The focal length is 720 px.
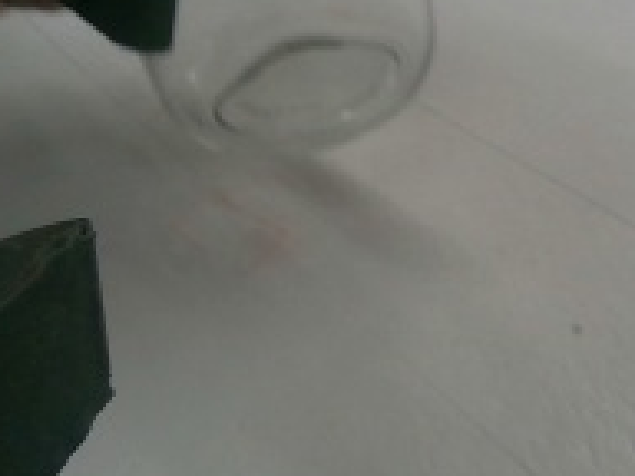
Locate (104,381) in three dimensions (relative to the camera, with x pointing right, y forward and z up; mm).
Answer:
(-26, 94, -18)

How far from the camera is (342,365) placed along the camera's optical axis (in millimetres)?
228

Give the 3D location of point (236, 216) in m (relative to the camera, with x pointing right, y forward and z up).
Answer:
(-0.030, 0.285, 0.009)

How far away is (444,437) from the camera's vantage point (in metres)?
0.204

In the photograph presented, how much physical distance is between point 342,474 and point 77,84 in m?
0.259

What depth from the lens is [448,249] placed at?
0.252 m

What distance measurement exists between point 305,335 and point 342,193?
0.219ft

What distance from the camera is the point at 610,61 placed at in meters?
0.308

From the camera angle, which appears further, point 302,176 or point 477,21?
point 477,21

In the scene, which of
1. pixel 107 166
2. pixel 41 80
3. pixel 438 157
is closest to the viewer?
pixel 438 157

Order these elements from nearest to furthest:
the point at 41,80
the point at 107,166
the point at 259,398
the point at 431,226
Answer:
the point at 259,398 → the point at 431,226 → the point at 107,166 → the point at 41,80

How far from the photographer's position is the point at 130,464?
220 millimetres

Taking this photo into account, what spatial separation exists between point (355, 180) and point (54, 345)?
21.2cm

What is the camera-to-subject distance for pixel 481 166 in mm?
278

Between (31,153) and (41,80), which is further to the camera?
(41,80)

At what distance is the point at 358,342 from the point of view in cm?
23.3

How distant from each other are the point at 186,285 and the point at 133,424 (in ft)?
0.179

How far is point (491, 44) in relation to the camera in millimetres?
336

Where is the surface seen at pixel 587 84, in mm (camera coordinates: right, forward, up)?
(118, 300, 67)

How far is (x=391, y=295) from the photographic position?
243 mm

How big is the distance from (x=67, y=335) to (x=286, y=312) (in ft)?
0.538

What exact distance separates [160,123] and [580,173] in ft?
0.621

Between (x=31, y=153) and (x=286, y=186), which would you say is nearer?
(x=286, y=186)
